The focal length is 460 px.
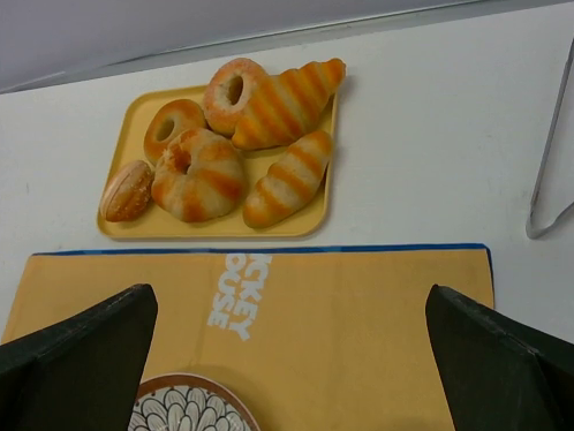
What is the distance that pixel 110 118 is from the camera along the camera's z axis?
2.211 ft

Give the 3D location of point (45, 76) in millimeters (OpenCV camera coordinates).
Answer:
(-413, -238, 779)

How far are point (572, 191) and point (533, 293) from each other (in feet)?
0.348

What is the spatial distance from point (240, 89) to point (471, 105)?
273mm

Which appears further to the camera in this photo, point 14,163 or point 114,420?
point 14,163

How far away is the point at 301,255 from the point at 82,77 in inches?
20.25

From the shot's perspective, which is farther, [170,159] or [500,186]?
[170,159]

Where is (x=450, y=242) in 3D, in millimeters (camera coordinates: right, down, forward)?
(158, 26, 438)

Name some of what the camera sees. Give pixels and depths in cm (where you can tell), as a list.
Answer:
- ring pastry [197,174]
- yellow tray [136,118]: 65.0 cm
- tabletop [442,129]: 49.1 cm
- larger croissant [280,101]: 50.2 cm

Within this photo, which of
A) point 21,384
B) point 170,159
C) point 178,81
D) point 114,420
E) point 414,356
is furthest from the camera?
point 178,81

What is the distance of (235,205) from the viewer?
53.2 centimetres

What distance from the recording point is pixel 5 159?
28.21 inches

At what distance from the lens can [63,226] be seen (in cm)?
61.4

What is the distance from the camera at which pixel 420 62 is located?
53.7cm

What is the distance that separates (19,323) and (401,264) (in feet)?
1.572

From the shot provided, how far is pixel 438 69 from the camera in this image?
1.722ft

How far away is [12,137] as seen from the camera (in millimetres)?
733

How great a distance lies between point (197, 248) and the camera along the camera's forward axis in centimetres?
53.0
